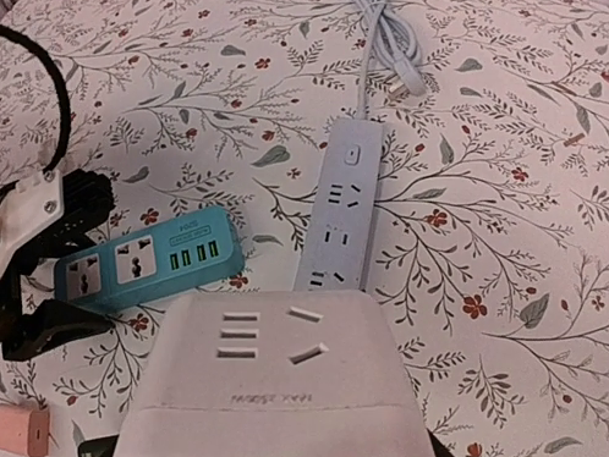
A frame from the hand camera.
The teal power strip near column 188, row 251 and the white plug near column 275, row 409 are 0.247 m apart.
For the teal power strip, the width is 0.055 m.
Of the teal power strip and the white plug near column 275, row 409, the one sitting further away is the teal power strip.
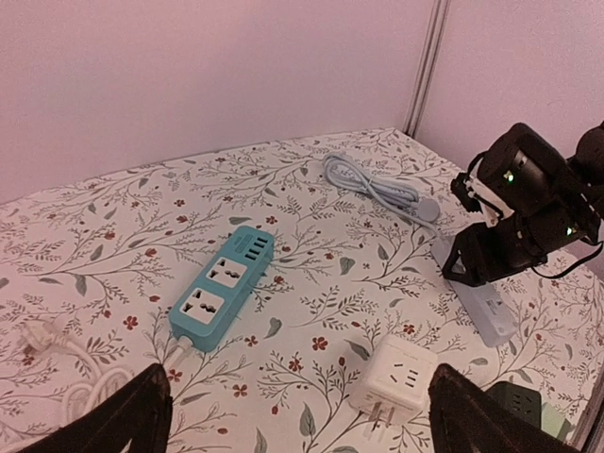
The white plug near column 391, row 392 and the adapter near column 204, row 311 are 0.182 m apart.
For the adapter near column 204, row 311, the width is 0.054 m.
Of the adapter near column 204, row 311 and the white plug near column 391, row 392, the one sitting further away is the adapter.
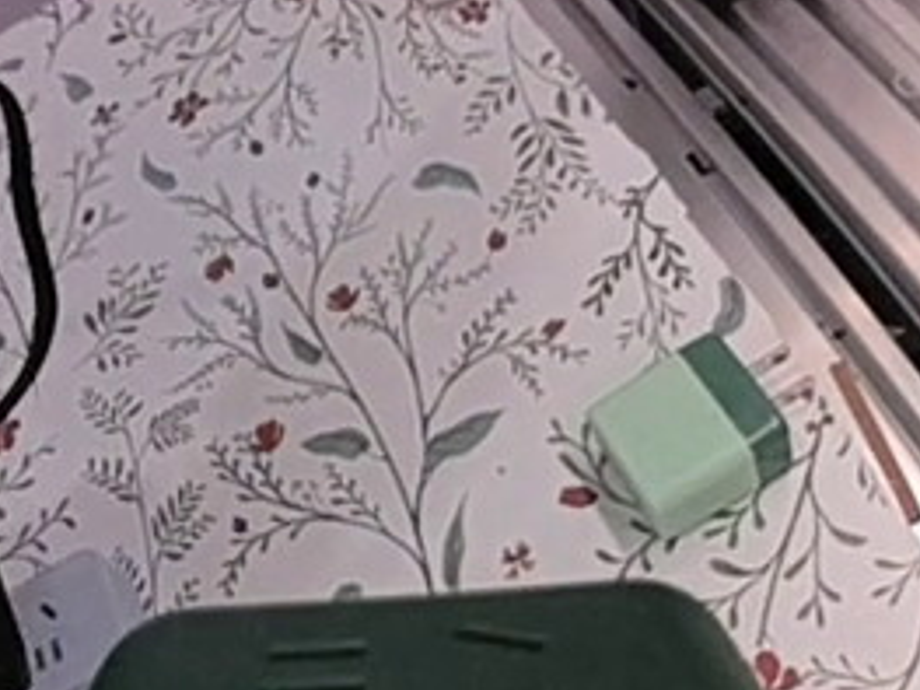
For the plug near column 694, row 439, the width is 0.048 m.
